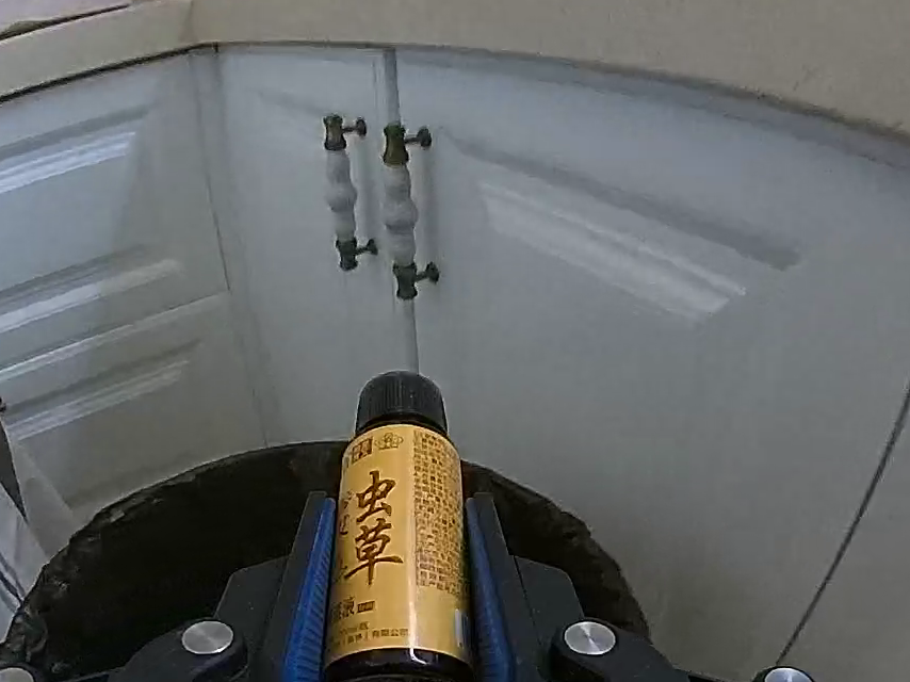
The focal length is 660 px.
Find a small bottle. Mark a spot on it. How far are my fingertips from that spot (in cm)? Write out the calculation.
Where the fingertips would meet: pixel (408, 533), depth ≈ 12.9 cm
Small bottle: pixel (396, 643), depth ≈ 8.8 cm
Forward = object depth - fingertip depth = 8.8 - 12.9 = -4.1 cm
Right of the fingertips ≈ -0.2 cm
Down from the fingertips ≈ 0.5 cm
Total distance = √(forward² + right² + down²) = √((-4.1)² + (-0.2)² + 0.5²) = 4.1 cm
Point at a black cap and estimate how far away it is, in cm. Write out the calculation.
Pixel: (396, 398)
Edges: (359, 401), (443, 403)
Apparent size = √((443 - 359)² + (403 - 401)²) = 84 px
True size ≈ 1.7 cm
Distance from the camera = focal length · true size / apparent size = 660 · 1.7 / 84 = 13.4 cm
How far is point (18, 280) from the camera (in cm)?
68.0
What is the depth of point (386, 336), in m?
0.535
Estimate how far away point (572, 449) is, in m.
0.367
